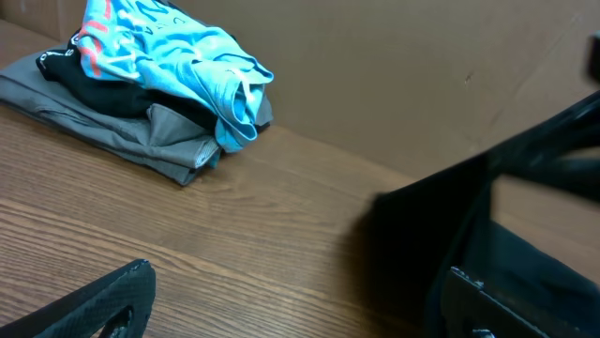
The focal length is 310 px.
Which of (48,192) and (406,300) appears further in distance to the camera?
(406,300)

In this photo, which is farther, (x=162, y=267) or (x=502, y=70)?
(x=502, y=70)

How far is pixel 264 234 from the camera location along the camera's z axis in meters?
0.34

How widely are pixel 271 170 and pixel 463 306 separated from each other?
387 millimetres

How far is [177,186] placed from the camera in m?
0.35

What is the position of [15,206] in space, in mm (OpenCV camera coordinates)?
(-244, 31, 257)

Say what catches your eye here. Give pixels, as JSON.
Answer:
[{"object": "black shirt", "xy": [423, 234]}]

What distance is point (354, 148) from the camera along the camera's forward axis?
626 mm

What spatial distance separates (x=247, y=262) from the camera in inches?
11.90

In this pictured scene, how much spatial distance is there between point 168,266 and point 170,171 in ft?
0.39

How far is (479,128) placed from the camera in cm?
59.3

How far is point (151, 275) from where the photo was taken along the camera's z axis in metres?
0.10

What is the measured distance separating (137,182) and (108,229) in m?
0.07

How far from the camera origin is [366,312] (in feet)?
1.01

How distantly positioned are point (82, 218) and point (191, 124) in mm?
146

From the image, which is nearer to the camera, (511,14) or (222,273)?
(222,273)

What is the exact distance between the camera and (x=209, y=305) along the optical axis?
25.2cm

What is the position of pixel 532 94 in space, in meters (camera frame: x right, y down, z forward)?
(0.429, -0.140, 0.558)
